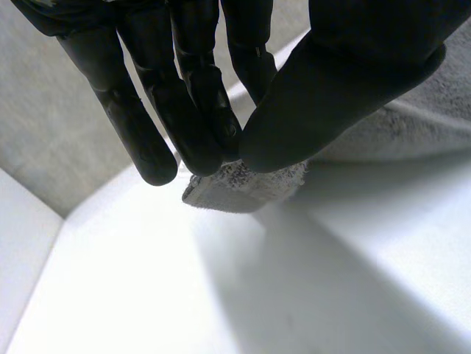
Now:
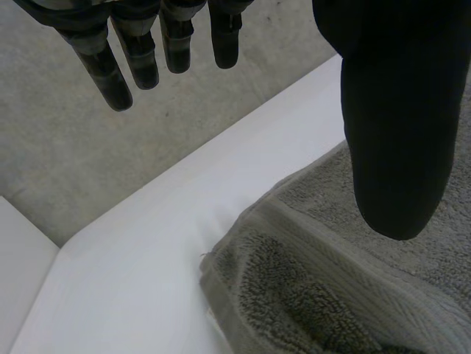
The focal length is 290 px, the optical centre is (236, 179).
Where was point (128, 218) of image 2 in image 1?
[126, 186]
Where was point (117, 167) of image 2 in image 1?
[113, 138]
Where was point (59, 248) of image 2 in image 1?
[63, 219]
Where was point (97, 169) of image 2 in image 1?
[94, 142]
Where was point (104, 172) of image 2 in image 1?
[101, 144]
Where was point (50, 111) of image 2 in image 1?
[42, 85]
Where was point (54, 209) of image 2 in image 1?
[55, 182]
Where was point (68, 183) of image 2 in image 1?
[67, 156]
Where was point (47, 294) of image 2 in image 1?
[55, 259]
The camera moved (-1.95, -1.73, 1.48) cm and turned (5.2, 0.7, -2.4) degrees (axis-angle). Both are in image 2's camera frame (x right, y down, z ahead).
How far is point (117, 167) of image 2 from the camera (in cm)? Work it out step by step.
Same point in image 1: (113, 138)
Lens distortion: small
Without the rotation = (113, 138) rotated by (-5.2, -0.7, 2.4) degrees = (111, 159)
Parallax in y = 159 − 167 = -8 px, too small to triangulate
Depth by eye ≈ 62.3 cm
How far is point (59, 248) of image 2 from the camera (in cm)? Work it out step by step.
Same point in image 1: (63, 219)
Lens distortion: small
Without the rotation = (63, 219) rotated by (-5.2, -0.7, 2.4) degrees = (53, 239)
Parallax in y = 239 − 248 = -9 px, too small to triangulate
Depth by eye ≈ 61.4 cm
